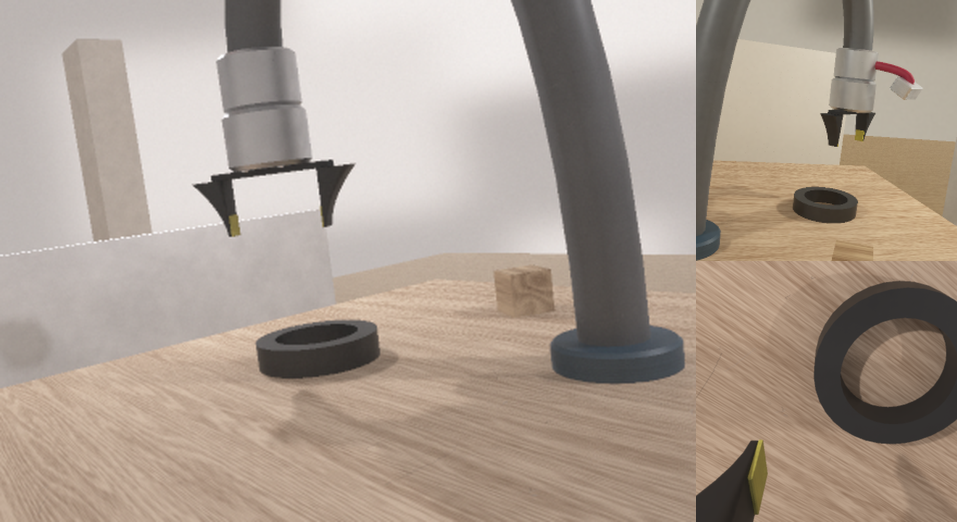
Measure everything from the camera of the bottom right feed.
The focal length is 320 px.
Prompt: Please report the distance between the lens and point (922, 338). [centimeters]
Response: about 22.2 cm

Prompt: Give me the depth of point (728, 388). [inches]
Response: about 9.5 in

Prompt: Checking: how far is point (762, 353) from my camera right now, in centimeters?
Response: about 22.7 cm

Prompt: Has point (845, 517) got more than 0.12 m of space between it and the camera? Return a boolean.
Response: true

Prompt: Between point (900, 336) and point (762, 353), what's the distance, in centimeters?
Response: about 9.8 cm

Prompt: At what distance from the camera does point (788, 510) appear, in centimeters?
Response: about 30.2 cm

